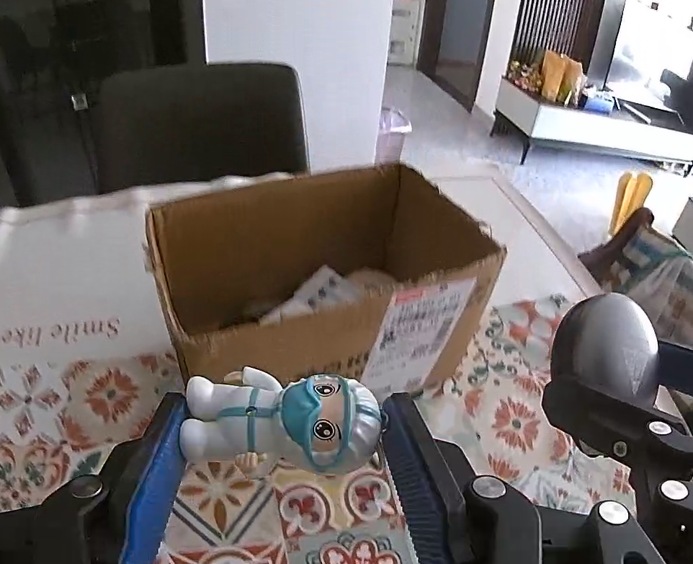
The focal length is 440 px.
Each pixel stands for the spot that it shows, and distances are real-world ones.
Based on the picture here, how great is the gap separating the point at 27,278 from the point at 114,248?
0.122m

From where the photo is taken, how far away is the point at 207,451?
0.101m

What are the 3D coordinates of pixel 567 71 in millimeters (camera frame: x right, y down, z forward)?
(1258, -1146, 2040)

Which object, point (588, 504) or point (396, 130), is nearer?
point (588, 504)

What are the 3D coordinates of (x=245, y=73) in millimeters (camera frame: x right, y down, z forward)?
(-168, -367, 704)

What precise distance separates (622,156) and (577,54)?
879mm

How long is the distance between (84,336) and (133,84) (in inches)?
19.55

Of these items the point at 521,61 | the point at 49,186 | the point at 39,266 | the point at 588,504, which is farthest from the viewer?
the point at 521,61

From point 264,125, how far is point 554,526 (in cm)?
76.6

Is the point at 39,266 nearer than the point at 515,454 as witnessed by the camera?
No

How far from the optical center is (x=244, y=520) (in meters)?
0.298

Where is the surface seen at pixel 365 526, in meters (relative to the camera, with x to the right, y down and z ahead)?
(0.020, 0.188, 0.308)

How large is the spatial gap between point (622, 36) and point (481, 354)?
3.003 meters

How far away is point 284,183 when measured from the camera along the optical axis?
1.167ft

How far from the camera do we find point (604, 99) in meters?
2.207

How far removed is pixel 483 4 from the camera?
9.704 ft

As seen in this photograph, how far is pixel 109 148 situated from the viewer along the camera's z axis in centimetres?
68.5

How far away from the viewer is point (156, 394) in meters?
0.365

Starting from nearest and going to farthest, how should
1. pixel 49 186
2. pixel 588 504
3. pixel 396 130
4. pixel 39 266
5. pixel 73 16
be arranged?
pixel 588 504 < pixel 39 266 < pixel 73 16 < pixel 49 186 < pixel 396 130

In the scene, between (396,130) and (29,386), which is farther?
(396,130)

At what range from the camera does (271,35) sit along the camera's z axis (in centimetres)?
121.4

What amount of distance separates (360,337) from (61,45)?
146.4cm

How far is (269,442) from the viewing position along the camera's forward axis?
0.338ft
